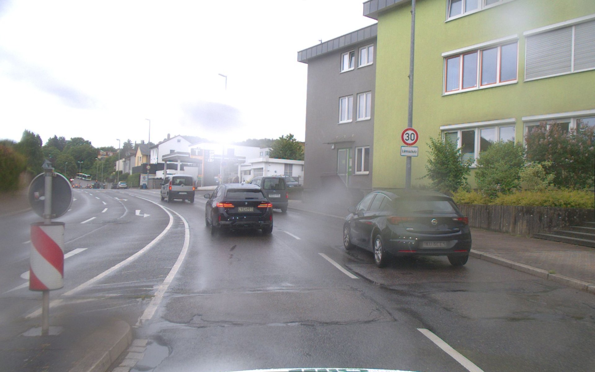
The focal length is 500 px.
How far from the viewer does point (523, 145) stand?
19646 millimetres

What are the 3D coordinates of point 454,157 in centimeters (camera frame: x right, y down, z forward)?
(609, -99, 2008)

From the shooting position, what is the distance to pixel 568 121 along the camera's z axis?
18356 mm

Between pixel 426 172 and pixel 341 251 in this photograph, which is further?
pixel 426 172

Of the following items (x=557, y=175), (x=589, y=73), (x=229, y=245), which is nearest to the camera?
(x=229, y=245)

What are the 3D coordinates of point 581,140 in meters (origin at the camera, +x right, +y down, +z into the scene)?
(8.93, -1.29, 16.02)

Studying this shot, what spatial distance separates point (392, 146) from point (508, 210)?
1037 centimetres

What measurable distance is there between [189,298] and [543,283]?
5.49 meters

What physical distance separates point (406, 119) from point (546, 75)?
23.3 feet

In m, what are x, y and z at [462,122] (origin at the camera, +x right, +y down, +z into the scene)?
(7.06, -2.55, 22.07)

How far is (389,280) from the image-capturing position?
8.68 metres

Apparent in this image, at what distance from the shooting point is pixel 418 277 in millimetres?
8570

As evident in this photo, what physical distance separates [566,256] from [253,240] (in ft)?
26.0

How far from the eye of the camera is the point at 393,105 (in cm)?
2553

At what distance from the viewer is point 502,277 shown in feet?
28.1

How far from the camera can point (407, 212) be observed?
8882 mm

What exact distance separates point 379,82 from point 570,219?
1415 cm

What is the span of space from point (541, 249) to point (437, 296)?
4.10 metres

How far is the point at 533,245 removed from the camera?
39.9ft

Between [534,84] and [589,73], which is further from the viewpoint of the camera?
[534,84]

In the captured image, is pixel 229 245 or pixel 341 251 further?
pixel 229 245

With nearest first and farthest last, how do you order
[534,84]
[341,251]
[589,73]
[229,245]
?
1. [341,251]
2. [229,245]
3. [589,73]
4. [534,84]

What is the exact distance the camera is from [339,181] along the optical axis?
3032 cm
